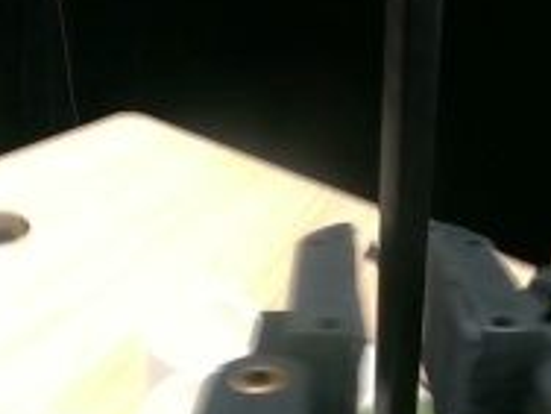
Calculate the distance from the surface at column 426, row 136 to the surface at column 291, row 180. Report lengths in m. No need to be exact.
0.56 m

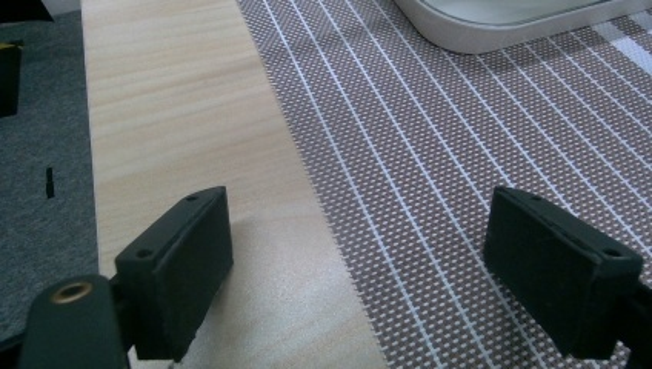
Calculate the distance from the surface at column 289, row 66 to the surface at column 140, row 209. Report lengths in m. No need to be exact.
0.08 m

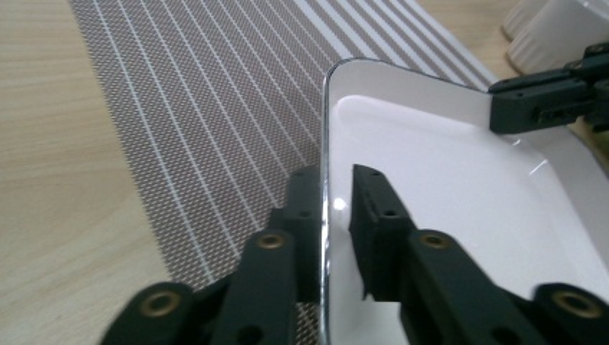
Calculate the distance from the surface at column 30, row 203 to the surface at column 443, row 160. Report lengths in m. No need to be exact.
0.19 m

